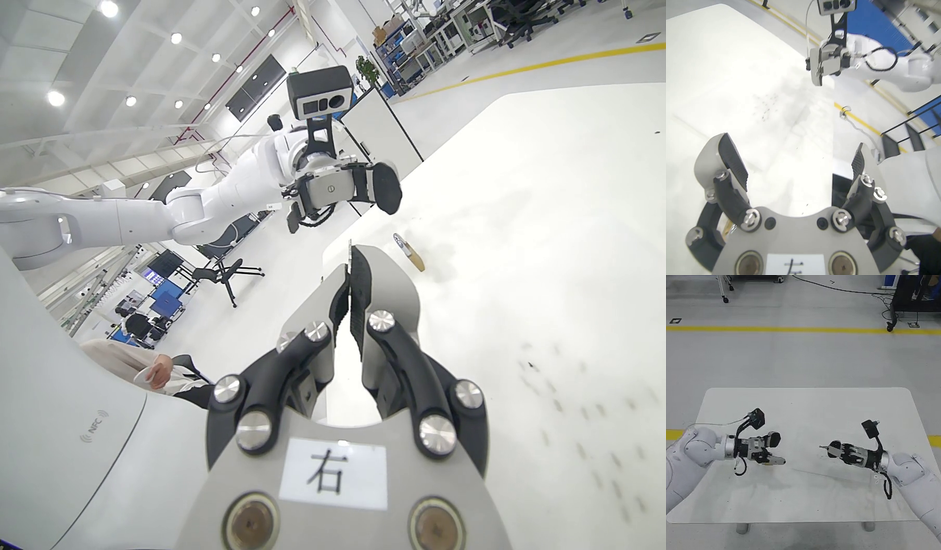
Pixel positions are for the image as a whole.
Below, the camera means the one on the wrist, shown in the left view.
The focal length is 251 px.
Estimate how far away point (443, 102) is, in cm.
338.2
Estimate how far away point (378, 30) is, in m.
4.64
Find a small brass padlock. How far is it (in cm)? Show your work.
Pixel: (410, 252)
Edges: (394, 233), (424, 269)
Size in pixels = √((424 − 394)² + (269 − 233)²) = 47 px
Real size ≈ 6.9 cm
Distance = focal length × real size / size in pixels = 251 × 6.9 / 47 = 36.8 cm
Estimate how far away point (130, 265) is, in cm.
486.5
